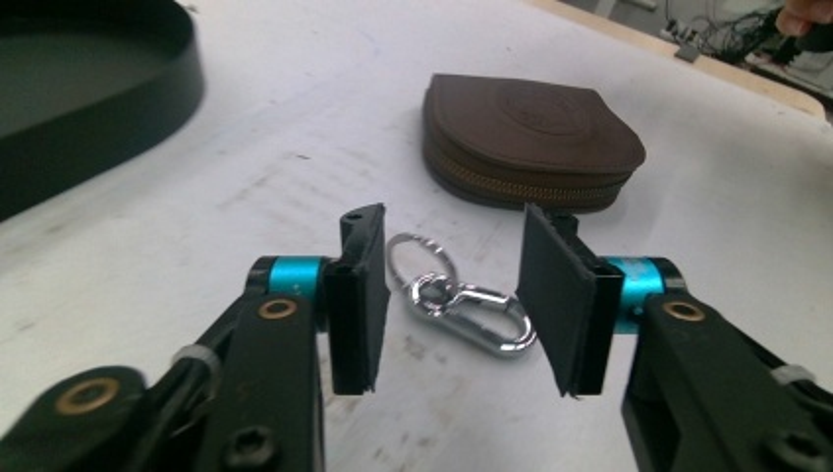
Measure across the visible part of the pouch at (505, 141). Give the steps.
Real size ≈ 10.8 cm
Opposite edges: (424, 134), (645, 155)
Apparent size = sqrt((645 - 424)^2 + (155 - 134)^2) = 222 px
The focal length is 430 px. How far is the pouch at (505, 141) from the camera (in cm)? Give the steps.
Distance from the camera = focal length * real size / apparent size = 430 * 10.8 / 222 = 20.9 cm
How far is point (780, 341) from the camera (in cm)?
17.7
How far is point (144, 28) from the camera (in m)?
0.243
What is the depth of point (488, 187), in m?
0.193
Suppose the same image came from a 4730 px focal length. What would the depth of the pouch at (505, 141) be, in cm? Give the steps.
Distance from the camera = focal length * real size / apparent size = 4730 * 10.8 / 222 = 230.1 cm
